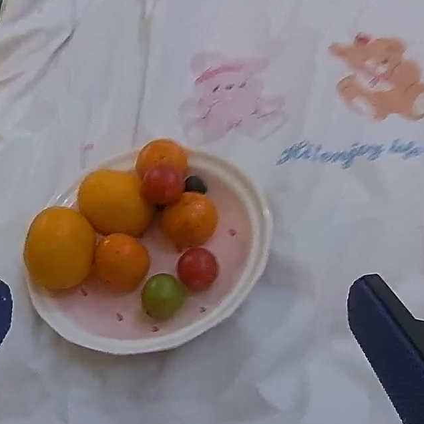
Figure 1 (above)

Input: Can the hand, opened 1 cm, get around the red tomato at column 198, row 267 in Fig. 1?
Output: No.
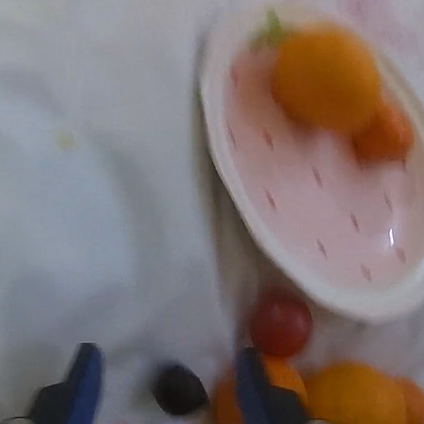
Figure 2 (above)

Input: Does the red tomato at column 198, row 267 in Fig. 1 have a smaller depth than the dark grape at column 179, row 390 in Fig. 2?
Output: No.
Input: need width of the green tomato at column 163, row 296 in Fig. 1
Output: ~3.1 cm.
